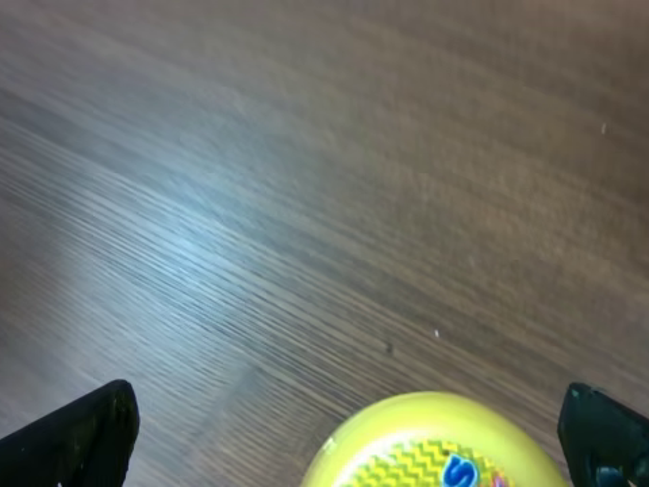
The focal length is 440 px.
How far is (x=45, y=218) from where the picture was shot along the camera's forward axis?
21.4cm

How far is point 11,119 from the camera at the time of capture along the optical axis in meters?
0.237

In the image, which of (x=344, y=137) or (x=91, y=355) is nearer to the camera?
(x=91, y=355)

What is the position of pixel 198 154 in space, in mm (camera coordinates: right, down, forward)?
(-62, -44, 221)

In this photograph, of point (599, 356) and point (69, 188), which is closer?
point (599, 356)

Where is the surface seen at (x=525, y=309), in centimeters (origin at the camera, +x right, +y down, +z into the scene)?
(8.6, 2.8, 18.2)

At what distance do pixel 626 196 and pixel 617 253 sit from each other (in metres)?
0.030

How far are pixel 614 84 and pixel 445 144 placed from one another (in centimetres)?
9.7

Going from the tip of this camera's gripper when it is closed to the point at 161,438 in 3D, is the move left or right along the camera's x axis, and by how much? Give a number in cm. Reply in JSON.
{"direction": "left", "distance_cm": 6.9}

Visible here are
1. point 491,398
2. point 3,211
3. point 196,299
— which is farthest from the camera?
point 3,211

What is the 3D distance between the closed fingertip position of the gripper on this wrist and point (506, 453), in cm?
3.3

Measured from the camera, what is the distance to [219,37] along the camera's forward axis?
0.810ft

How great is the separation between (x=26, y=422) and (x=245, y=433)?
0.089 metres

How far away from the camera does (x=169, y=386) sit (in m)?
0.182

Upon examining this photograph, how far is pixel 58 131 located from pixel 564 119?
0.258m

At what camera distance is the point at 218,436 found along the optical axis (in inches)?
6.85

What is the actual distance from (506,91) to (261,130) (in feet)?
0.418

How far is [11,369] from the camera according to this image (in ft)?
0.623

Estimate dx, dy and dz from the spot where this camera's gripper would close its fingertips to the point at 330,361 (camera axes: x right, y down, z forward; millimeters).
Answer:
(-2, 14, 86)

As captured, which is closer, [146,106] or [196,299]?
[196,299]

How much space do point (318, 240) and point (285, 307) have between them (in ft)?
0.111

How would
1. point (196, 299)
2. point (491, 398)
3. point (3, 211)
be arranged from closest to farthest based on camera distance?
1. point (491, 398)
2. point (196, 299)
3. point (3, 211)

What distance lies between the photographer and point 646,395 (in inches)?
6.54

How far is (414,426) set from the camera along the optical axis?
79 millimetres

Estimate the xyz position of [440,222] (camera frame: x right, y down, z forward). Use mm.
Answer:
(53, -10, 198)

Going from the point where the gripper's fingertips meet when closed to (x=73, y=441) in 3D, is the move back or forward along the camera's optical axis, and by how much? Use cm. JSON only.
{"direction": "back", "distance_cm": 1.8}

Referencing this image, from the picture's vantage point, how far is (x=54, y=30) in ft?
0.845
